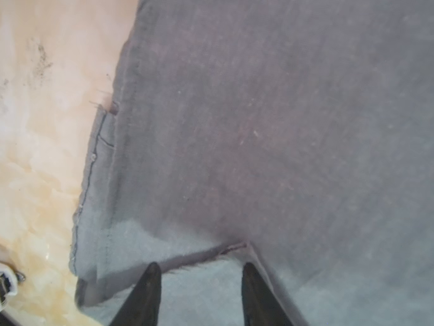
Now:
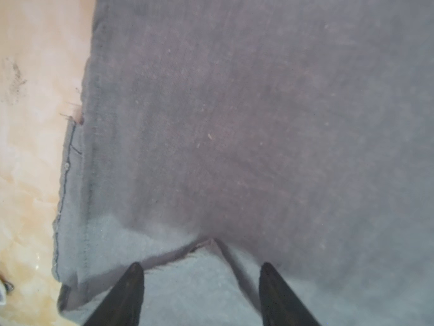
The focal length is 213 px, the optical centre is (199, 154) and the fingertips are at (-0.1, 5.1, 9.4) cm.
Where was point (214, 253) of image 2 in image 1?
[248, 256]
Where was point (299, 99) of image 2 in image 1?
[362, 98]
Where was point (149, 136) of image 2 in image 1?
[188, 130]
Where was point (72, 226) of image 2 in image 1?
[94, 220]
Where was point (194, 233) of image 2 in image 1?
[226, 234]
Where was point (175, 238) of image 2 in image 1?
[204, 238]
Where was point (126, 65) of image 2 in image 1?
[171, 51]
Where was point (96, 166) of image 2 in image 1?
[127, 159]
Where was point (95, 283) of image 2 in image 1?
[114, 279]
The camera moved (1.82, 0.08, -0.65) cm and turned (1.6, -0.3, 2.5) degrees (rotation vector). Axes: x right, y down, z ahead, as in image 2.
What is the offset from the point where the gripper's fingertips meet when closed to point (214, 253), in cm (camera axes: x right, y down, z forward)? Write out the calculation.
Match in image 1: (248, 256)
Lens distortion: small
With the camera's turn undone = (248, 256) rotated by (-1.6, 0.3, -2.5) degrees = (254, 261)
Disparity in x = 254 - 214 = 40 px
Pixels from centre = 254 - 199 = 55 px
Depth = (focal length × move right - pixels from centre × move ahead) / disparity = (213 × 1.82 - 55 × (-0.65)) / 40 = (387.66 - (-35.75)) / 40 = 423.41 / 40 = 10.6 cm
Right of the camera ≈ 0.8 cm
Down from the camera ≈ 4.6 cm
From the fingertips = (right, down, depth) - fingertips = (0.8, 4.6, 10.6) - (-0.1, 5.1, 9.4) = (0.9, -0.5, 1.2) cm
Between the fingers? maybe
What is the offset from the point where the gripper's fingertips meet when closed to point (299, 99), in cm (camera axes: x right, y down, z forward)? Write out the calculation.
Match in image 1: (362, 98)
Lens distortion: small
With the camera's turn undone = (362, 98) rotated by (-1.6, 0.3, -2.5) degrees = (360, 97)
Disparity in x = 360 - 299 = 61 px
Pixels from centre = 360 - 199 = 161 px
Depth = (focal length × move right - pixels from centre × move ahead) / disparity = (213 × 1.82 - 161 × (-0.65)) / 61 = (387.66 - (-104.65)) / 61 = 492.31 / 61 = 8.1 cm
Right of the camera = (x - centre x) × depth / focal length = (299 - 199) × 8.1 / 213 = 3.8 cm
Down from the camera = (y - centre y) × depth / focal length = (99 - 154) × 8.1 / 213 = -2.1 cm
From the fingertips = (right, down, depth) - fingertips = (3.8, -2.1, 8.1) - (-0.1, 5.1, 9.4) = (3.9, -7.2, -1.3) cm
Between the fingers? no
